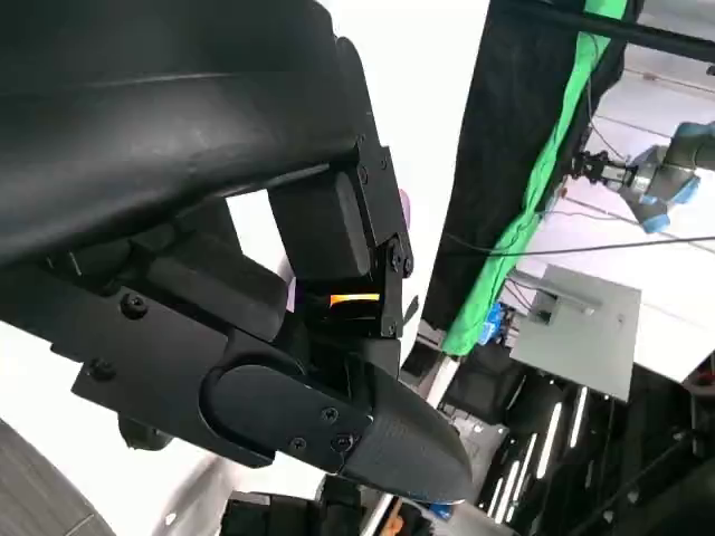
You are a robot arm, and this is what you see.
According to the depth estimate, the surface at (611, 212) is 6 ft from the camera.
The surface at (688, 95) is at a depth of 5 ft.
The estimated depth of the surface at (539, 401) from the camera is 7 ft.
